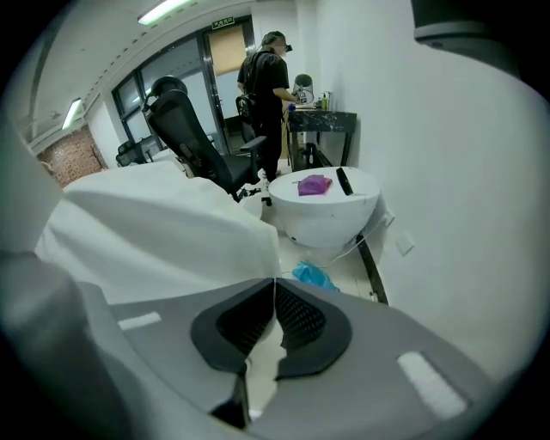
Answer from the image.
the point at (207, 110) vs the point at (353, 204), which is further away
That's the point at (207, 110).
Are the camera and the point at (235, 163) separated by more than 66 cm?
Yes.
depth from camera for the point at (345, 107)
Approximately 82.1 cm.
does the camera sit more than 54 cm from the point at (321, 180)
Yes.
Give an estimate of the distance between the point at (353, 204) and the point at (321, 180).
Around 22.0 cm, point to point.
I want to know how far the point at (384, 230) is from the camera.
Around 62.4 cm.
How far is the point at (239, 169) from me, looking through this camera?
Depth: 84.2 cm.
How much distance lies between the point at (345, 107) and the point at (239, 169), point to point?
Around 102.2 cm.
